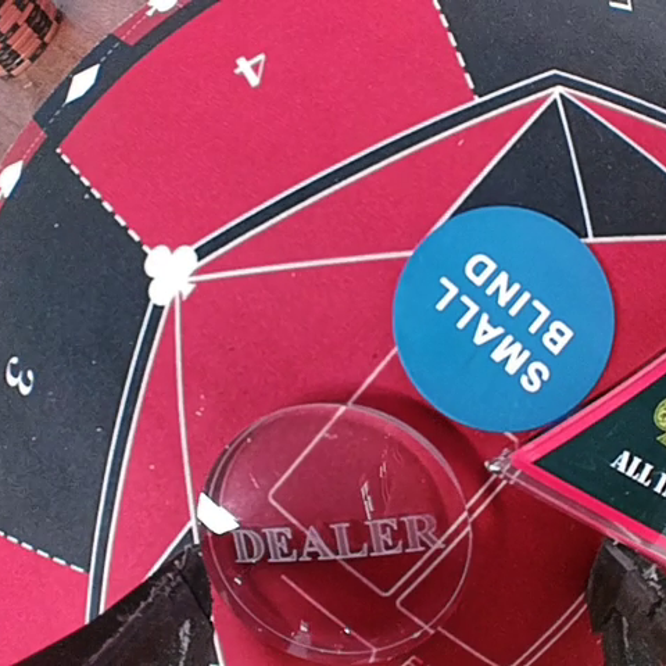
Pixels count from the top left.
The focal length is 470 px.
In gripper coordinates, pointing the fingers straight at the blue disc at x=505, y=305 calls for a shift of 2.1 cm right and 5.2 cm up.
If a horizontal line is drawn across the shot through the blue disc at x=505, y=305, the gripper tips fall below it.
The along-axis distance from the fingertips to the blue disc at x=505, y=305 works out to 3.0 cm.
